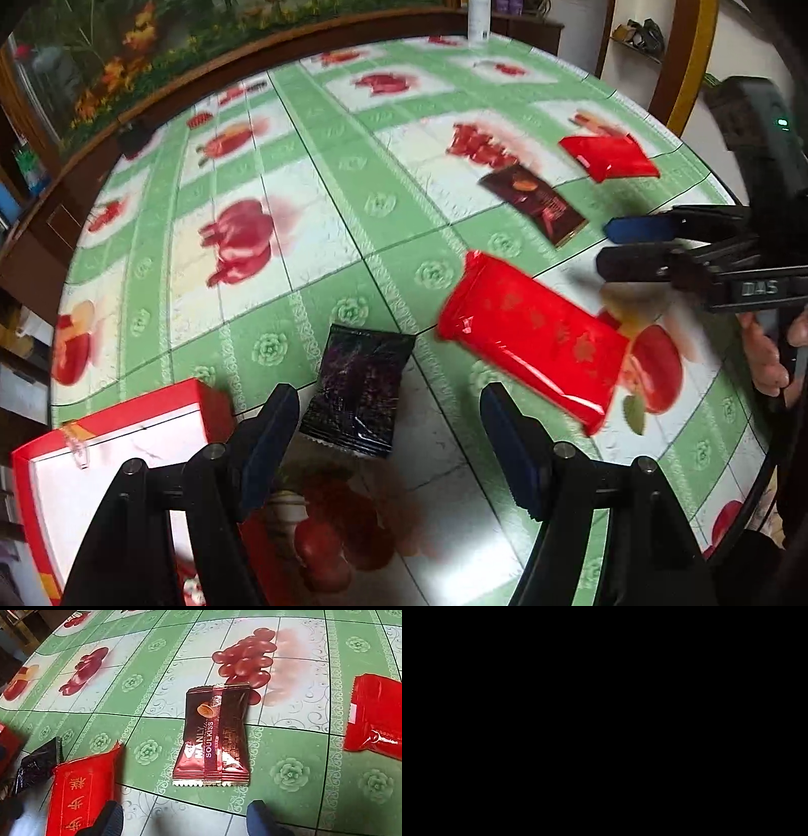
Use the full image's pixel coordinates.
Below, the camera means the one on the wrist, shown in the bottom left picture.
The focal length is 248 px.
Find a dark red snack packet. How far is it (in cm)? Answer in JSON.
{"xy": [212, 737], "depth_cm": 14.9}
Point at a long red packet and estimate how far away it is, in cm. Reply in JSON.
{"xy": [80, 798], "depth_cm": 15.2}
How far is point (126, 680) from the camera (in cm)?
23.7
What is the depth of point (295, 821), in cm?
11.3
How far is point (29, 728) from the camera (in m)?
0.273
